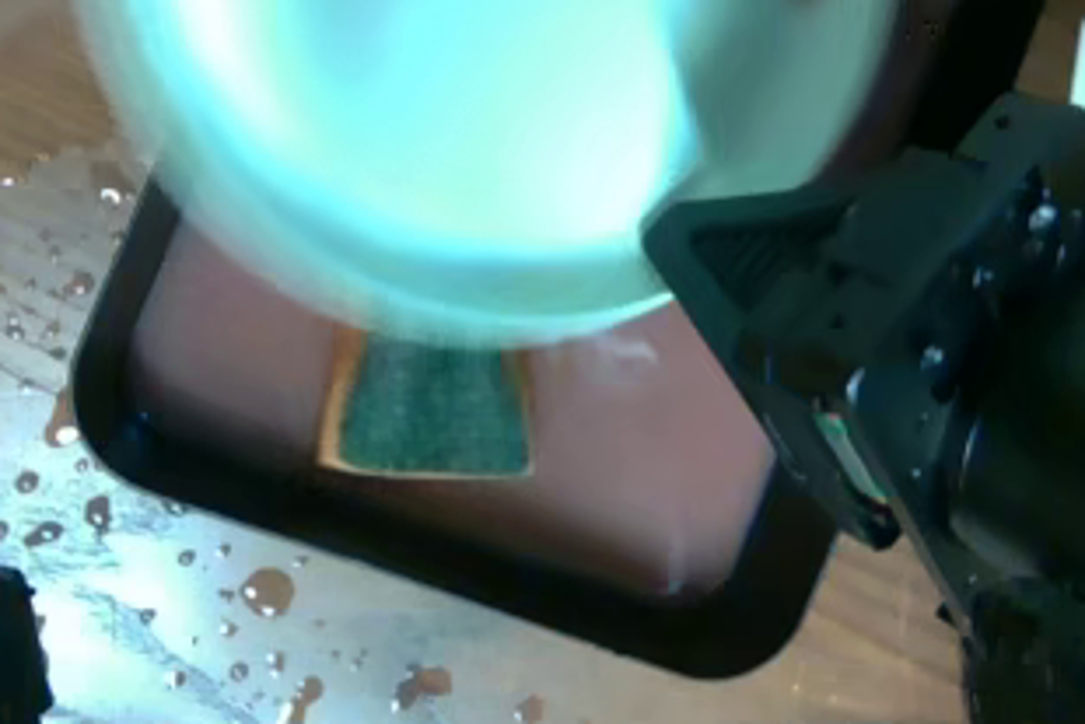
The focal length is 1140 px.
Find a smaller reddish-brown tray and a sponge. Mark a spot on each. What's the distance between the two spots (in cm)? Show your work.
Smaller reddish-brown tray: pixel (603, 459), depth ~ 31.2 cm
Sponge: pixel (428, 407), depth ~ 28.8 cm
Gap across the image ~ 5.0 cm
Depth gap = 31.2 - 28.8 = 2.4 cm
Total distance = sqrt(gap across the image**2 + depth gap**2) = sqrt(5.0**2 + 2.4**2) = 5.5 cm
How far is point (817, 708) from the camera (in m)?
0.33
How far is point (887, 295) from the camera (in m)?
0.18
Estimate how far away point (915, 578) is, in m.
0.34
